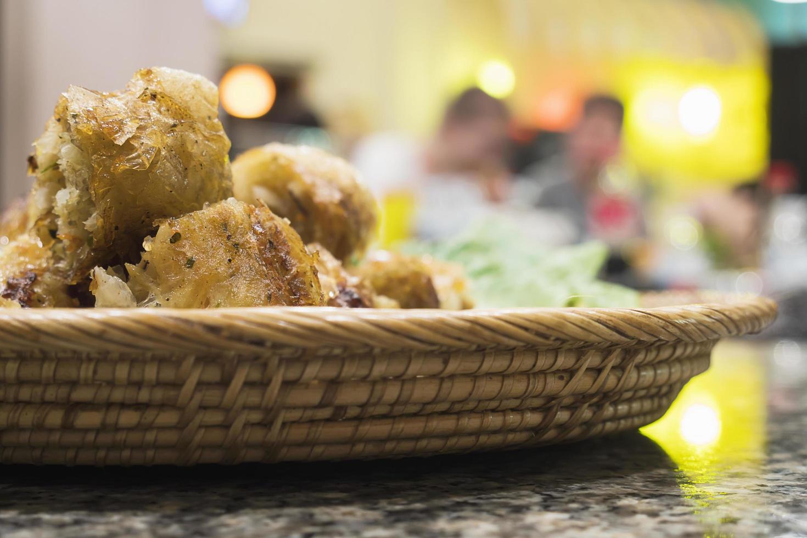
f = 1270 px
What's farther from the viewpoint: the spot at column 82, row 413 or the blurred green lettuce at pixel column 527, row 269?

blurred green lettuce at pixel column 527, row 269

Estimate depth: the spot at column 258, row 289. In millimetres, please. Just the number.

459

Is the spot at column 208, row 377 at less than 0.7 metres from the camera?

yes

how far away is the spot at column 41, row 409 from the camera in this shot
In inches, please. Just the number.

17.5

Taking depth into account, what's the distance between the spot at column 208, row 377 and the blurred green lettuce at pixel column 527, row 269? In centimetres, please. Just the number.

23.3

